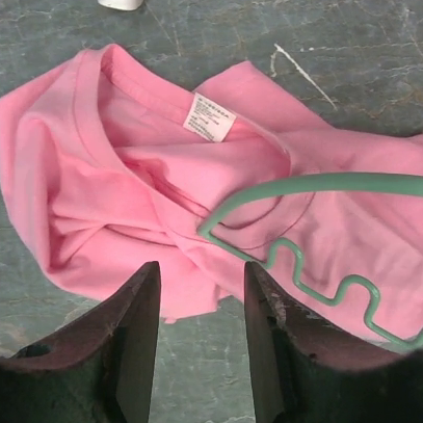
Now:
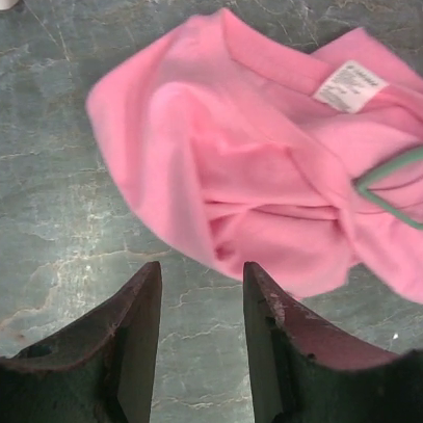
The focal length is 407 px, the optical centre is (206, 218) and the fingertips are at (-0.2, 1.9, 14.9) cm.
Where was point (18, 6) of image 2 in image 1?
[141, 8]
